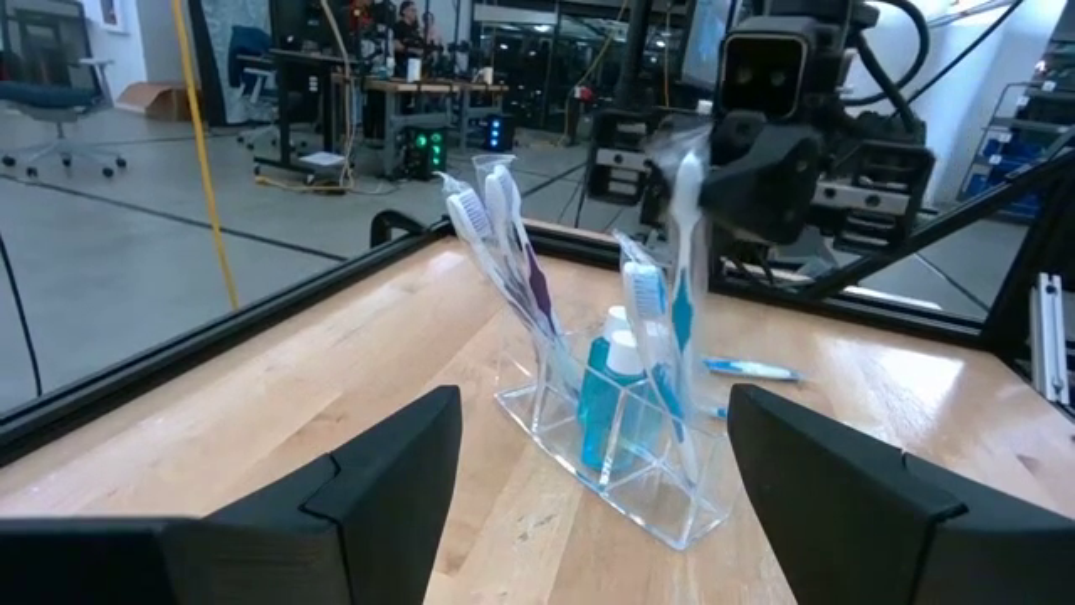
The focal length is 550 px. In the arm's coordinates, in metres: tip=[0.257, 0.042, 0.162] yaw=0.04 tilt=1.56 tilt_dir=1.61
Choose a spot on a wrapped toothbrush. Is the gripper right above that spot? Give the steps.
Wrapped toothbrush: pixel (676, 288)
Where the gripper would land: below the image
Offset right in the image ≈ 0.056 m
Offset up in the image ≈ 0.149 m
Image right, in the arm's axes = (cos(yaw), sin(yaw)) = (cos(0.04), sin(0.04)) = (0.999, 0.040)
Image up, in the arm's axes = (-sin(yaw), cos(yaw)) = (-0.040, 0.999)
Move = offset right × image right + offset up × image up = 0.056 × (0.999, 0.040) + 0.149 × (-0.040, 0.999) = (0.050, 0.151) m
Target = tip + move = (0.257, 0.042) + (0.050, 0.151) = (0.307, 0.193) m
Length of the move = √(0.050² + 0.151²) = 0.159 m
Lined up (within 0.02 m)? 0.159 ≥ 0.02, so no
